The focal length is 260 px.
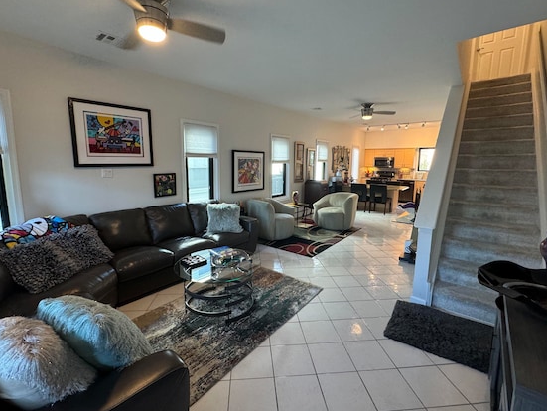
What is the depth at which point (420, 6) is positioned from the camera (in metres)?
1.81

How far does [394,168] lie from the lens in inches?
350

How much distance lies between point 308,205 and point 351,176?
3.17 m

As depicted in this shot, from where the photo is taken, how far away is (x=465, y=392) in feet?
5.67

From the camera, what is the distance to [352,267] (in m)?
3.58

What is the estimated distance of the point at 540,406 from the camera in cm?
87

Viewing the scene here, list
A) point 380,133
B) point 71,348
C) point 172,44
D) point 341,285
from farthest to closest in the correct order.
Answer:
point 380,133 > point 341,285 > point 172,44 > point 71,348

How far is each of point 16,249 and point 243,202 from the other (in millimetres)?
3164

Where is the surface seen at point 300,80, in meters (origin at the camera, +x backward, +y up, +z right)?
(-3.56, 1.75, 0.37)

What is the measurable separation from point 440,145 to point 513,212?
1108mm

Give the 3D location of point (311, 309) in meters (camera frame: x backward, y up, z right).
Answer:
(-2.61, -1.02, 0.37)

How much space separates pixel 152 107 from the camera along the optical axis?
133 inches

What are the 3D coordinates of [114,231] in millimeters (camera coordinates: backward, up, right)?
(-2917, -293, -1801)

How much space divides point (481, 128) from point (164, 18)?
4566mm

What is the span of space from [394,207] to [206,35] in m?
7.02

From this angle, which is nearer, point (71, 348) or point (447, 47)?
point (71, 348)

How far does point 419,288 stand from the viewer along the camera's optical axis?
8.97ft

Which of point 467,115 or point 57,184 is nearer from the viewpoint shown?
point 57,184

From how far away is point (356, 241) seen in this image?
4709 mm

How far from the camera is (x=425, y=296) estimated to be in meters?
2.71

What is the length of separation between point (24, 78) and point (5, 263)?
68.2 inches

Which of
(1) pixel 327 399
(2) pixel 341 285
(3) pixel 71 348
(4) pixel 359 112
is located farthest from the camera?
(4) pixel 359 112

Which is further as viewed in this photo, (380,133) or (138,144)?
(380,133)
